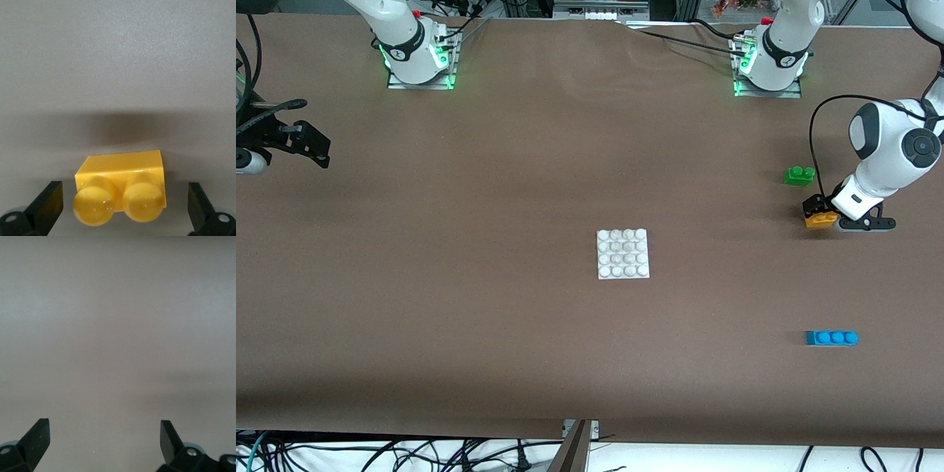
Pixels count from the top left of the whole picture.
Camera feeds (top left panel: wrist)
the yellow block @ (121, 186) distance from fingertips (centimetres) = 2.2
